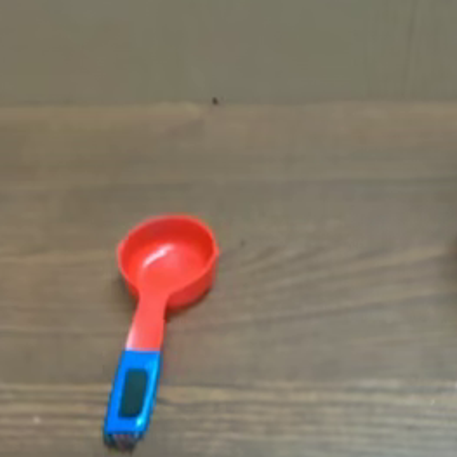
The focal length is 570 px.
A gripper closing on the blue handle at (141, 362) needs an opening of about 0.023 m.
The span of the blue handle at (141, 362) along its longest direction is 0.049 m.
